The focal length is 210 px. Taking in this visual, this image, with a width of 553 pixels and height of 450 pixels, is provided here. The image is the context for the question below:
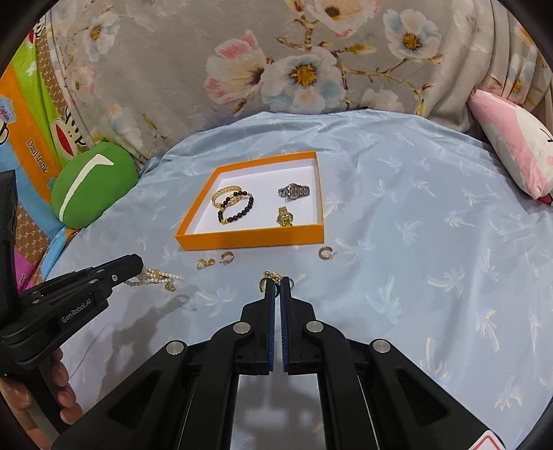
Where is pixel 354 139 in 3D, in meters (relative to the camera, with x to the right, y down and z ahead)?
(0.164, -0.202, 0.412)

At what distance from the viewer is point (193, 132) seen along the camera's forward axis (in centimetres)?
56.8

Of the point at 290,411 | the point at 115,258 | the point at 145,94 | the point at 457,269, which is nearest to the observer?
the point at 290,411

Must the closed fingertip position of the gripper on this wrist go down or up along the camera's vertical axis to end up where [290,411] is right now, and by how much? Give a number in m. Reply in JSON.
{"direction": "down", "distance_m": 0.108}

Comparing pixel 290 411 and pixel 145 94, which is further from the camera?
pixel 145 94

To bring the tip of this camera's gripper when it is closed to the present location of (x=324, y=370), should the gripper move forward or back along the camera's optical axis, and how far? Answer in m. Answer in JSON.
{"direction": "back", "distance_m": 0.070}

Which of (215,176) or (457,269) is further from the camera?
(215,176)

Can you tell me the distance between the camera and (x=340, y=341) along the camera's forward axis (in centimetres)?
7.0

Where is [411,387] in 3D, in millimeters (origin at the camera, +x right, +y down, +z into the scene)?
(44, 51, 46)

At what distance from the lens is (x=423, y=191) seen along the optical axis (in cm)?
29.1

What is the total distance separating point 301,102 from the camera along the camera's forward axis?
493mm

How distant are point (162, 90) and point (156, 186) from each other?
0.282 meters

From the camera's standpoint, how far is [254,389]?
0.489 ft

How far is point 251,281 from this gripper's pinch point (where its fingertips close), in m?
0.116

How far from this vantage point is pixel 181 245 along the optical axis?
0.294 metres

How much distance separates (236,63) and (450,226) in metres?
0.559

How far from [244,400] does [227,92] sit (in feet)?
2.031

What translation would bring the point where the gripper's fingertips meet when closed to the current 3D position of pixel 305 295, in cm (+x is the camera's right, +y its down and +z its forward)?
(2.6, 2.7, 8.2)

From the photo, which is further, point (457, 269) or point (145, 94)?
point (145, 94)

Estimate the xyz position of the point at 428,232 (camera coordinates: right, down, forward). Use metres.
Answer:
(0.197, 0.000, 0.231)

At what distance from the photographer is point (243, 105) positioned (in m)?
0.505

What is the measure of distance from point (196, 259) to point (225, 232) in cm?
6.4

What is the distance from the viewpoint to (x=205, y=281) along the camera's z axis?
252mm

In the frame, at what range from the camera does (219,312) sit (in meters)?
0.215

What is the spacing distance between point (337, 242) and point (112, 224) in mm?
532

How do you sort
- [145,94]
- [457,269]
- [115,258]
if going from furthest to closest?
[145,94]
[115,258]
[457,269]

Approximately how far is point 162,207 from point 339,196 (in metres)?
0.367
